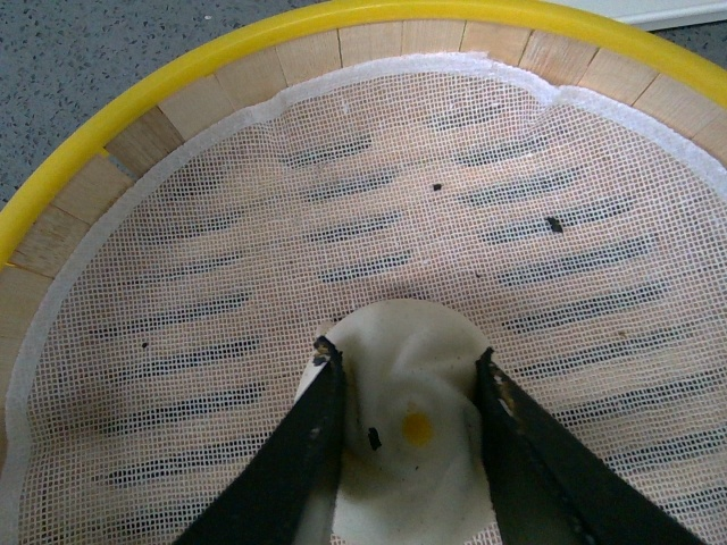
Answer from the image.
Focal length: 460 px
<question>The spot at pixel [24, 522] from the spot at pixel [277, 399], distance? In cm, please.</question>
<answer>About 6.6 centimeters, straight-line.</answer>
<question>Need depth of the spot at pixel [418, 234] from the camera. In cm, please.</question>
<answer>13.9 centimeters from the camera.</answer>
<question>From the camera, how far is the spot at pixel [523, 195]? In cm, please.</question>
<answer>That's 14.0 centimeters.</answer>
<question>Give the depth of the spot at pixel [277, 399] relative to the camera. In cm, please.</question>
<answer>12.6 centimeters.</answer>
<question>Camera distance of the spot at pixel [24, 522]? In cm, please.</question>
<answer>I'd estimate 10.9 centimeters.</answer>
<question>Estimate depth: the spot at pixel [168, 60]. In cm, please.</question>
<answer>Depth: 19.1 centimeters.</answer>
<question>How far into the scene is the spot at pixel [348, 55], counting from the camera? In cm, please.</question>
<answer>Maybe 12.6 centimeters.</answer>
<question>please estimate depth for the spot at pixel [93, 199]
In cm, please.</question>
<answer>12.0 centimeters, roughly.</answer>
